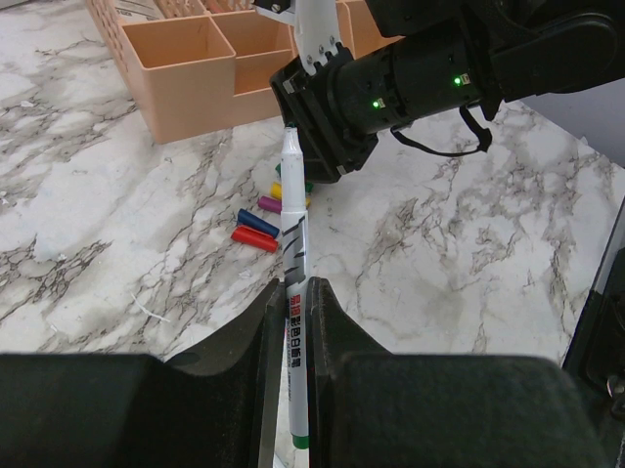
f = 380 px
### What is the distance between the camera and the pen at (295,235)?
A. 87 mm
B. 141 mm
B.

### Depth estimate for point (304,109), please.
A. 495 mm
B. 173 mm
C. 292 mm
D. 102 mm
C.

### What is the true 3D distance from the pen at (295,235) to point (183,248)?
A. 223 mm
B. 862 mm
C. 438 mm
A.

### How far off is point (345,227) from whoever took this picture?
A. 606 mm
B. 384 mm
B.

